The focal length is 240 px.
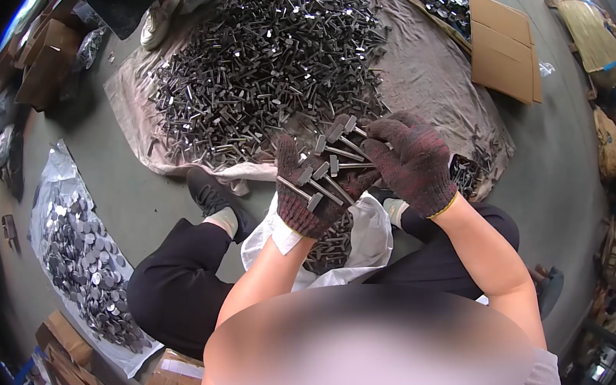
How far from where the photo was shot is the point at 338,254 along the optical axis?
56.5 centimetres

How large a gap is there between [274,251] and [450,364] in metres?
0.257

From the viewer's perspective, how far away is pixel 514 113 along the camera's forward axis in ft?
2.177

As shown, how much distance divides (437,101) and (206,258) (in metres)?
0.788

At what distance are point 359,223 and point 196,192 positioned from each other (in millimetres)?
424

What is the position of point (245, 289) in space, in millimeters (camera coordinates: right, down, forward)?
(-84, 125, 283)

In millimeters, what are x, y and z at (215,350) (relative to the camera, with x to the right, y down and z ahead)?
(-138, 219, 261)

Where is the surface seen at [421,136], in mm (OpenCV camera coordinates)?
(116, -59, 218)

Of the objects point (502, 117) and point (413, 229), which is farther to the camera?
point (502, 117)

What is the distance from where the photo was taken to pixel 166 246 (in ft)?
1.130

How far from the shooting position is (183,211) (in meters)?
0.679

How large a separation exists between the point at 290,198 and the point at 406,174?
142 mm

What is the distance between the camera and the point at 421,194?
23.2 centimetres

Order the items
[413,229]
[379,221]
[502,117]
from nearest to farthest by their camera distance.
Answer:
1. [379,221]
2. [413,229]
3. [502,117]

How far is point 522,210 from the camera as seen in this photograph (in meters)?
0.707

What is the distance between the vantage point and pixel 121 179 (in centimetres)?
60.3

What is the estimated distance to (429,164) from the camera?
21.6 cm

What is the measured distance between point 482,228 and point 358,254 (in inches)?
10.87

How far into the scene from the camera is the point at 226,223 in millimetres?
514

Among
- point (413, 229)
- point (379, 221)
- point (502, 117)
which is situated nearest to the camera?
point (379, 221)

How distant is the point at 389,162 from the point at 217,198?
0.444 m
